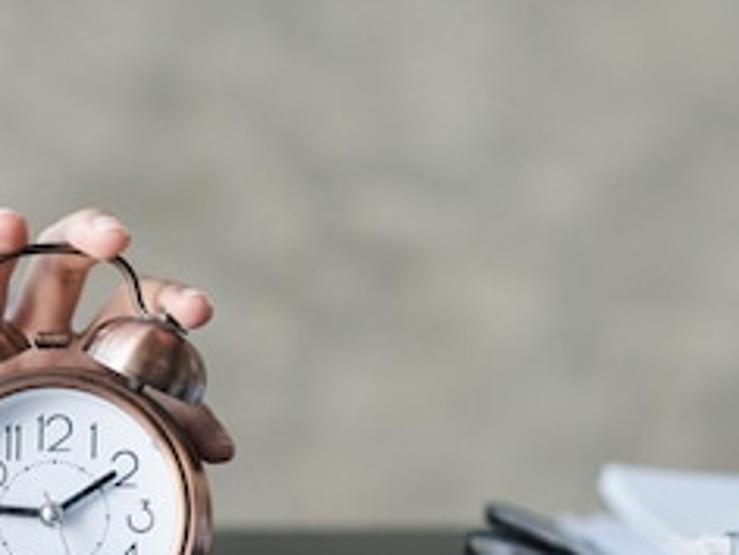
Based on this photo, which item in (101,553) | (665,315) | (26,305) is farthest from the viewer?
(665,315)

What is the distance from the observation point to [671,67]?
7.51ft

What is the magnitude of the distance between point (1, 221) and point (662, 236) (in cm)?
144

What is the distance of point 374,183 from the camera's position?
225cm

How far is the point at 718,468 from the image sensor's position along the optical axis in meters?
2.32

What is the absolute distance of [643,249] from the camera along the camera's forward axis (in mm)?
2292

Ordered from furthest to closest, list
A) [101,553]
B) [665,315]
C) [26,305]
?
[665,315]
[26,305]
[101,553]

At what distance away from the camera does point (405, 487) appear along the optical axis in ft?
7.47

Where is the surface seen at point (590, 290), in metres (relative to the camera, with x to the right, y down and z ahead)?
(0.24, 0.01, 2.29)

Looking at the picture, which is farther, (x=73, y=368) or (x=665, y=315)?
(x=665, y=315)

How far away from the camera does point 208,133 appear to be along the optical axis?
7.28ft

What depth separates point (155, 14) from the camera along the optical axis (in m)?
2.20

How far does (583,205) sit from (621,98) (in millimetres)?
122

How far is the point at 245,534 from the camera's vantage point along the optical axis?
55.8 inches

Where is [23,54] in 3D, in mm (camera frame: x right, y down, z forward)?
(-359, -231, 2184)

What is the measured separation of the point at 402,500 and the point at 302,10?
0.53m

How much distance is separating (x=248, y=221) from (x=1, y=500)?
137 centimetres

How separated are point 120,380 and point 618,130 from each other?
147cm

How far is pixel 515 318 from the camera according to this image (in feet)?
7.48

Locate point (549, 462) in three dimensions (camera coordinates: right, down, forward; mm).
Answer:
(193, 198, 2292)

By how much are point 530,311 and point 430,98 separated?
0.83 ft

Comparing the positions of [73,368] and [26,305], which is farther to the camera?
[26,305]
